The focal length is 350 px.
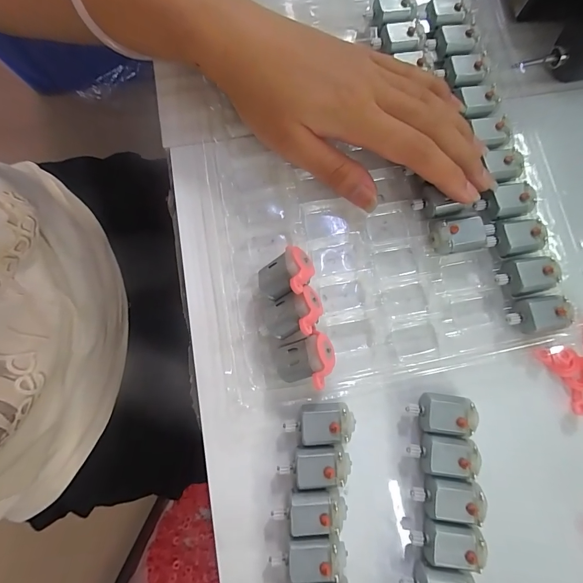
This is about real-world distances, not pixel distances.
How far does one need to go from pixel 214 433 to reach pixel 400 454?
99 mm

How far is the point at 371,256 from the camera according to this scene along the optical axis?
20.5cm

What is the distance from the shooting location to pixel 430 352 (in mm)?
197

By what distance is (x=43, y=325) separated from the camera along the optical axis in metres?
0.272

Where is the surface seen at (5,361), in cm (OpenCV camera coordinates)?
(-18.6, 4.5, 24.0)

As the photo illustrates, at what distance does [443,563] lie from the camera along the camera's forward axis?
16.8 centimetres

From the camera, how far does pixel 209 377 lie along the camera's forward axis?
19.7 cm

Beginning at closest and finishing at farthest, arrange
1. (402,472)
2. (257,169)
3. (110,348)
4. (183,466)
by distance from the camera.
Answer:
(402,472), (257,169), (110,348), (183,466)

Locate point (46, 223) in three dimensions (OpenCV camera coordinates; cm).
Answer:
(-21.9, -6.2, 32.3)

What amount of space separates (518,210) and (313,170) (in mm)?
121

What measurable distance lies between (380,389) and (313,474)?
0.183ft

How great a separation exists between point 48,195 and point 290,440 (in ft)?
1.073

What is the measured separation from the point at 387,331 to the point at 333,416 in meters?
0.056

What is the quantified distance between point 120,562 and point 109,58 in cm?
130.6

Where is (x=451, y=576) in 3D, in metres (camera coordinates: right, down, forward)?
(0.075, 0.133, 0.169)

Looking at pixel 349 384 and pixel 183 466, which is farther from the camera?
pixel 183 466

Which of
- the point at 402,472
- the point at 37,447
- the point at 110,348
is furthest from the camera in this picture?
the point at 110,348

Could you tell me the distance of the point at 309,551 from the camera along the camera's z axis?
170 mm

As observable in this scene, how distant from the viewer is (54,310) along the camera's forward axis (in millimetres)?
285

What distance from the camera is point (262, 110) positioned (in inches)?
7.10

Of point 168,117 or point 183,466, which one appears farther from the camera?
point 183,466

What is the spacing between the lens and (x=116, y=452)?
0.408m

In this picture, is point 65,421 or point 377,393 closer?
point 377,393
